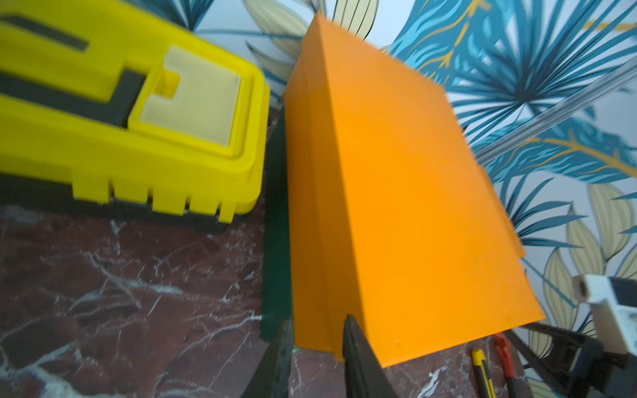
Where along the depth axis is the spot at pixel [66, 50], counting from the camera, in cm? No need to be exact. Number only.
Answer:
17
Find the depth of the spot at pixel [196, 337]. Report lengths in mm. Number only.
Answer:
281
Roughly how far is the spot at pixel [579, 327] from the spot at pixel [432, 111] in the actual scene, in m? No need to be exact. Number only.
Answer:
0.65
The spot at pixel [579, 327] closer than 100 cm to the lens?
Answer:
yes
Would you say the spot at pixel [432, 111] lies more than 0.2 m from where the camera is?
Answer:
yes
